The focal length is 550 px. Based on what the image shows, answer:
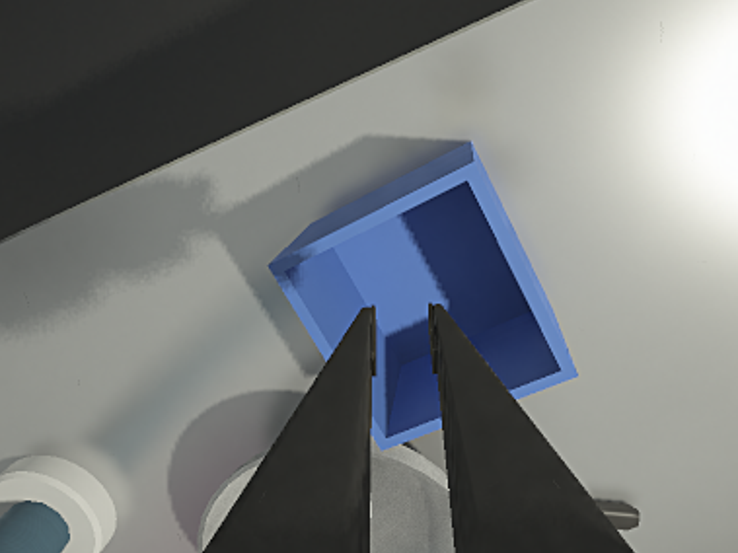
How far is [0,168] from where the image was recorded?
3.566 feet

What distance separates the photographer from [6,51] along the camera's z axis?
3.297 ft

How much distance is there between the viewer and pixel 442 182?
22.1 centimetres

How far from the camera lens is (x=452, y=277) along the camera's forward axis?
309mm

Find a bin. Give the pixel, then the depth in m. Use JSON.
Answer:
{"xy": [421, 271], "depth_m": 0.310}

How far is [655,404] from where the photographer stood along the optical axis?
12.52 inches

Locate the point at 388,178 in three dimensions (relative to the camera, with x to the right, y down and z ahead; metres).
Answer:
(0.012, -0.053, 0.298)

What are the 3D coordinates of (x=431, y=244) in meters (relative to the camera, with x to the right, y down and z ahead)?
(0.036, -0.018, 0.304)

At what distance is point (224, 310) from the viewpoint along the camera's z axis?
1.126ft

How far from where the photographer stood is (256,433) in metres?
0.37

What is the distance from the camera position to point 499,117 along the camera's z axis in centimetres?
27.8
